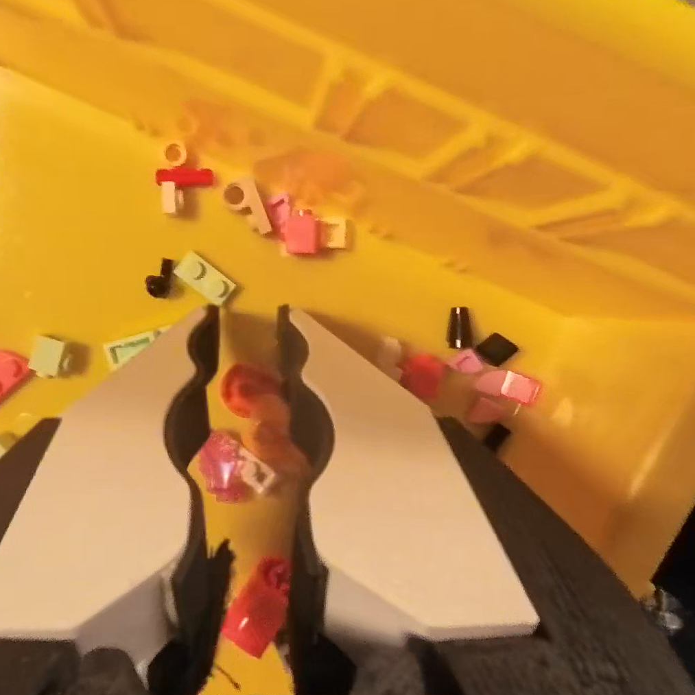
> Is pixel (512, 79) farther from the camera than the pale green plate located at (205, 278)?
No
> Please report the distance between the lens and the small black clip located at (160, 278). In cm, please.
14.7 centimetres
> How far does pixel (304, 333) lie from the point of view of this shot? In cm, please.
12.1 centimetres
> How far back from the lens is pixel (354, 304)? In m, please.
0.161 metres
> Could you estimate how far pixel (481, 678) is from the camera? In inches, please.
2.4 inches
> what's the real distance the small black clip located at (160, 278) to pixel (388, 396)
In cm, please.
7.8 centimetres
